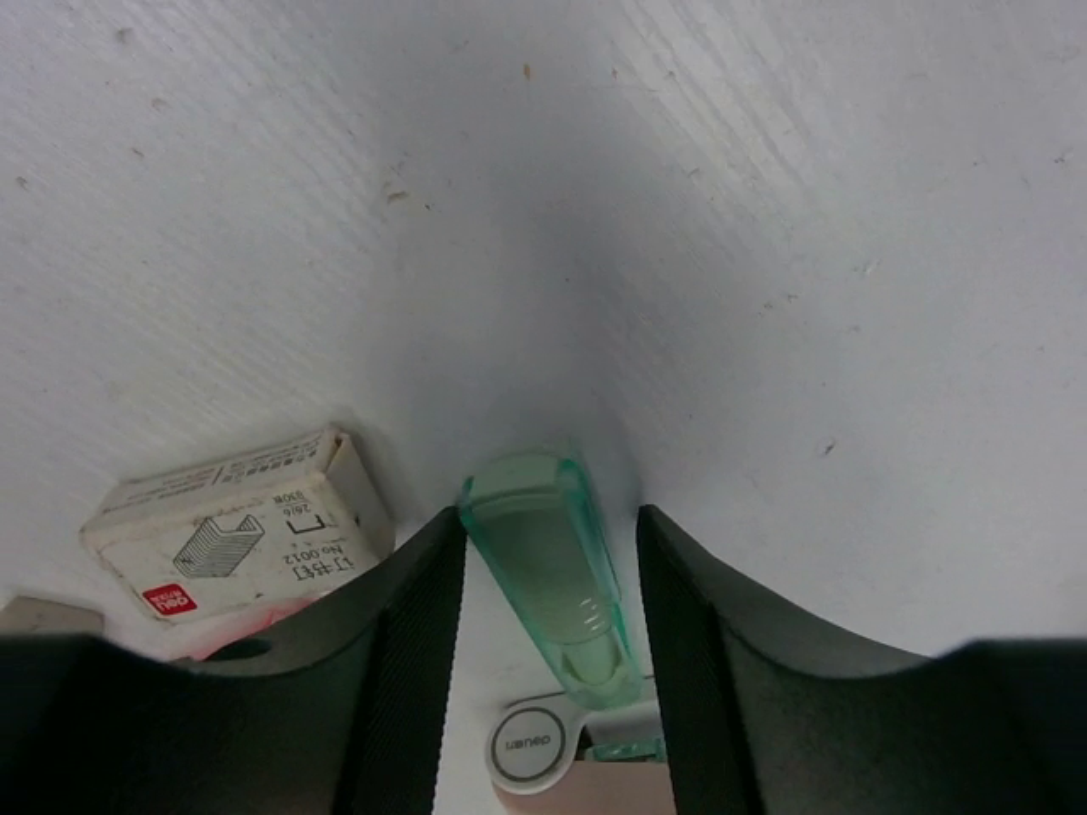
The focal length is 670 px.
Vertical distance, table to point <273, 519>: 1.6 centimetres.
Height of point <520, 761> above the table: 1.8 centimetres.
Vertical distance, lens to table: 11.1 centimetres.
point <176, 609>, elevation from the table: 1.6 centimetres.
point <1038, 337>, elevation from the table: 0.0 centimetres.
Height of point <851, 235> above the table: 0.0 centimetres.
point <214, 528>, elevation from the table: 1.6 centimetres.
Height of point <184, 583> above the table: 1.6 centimetres.
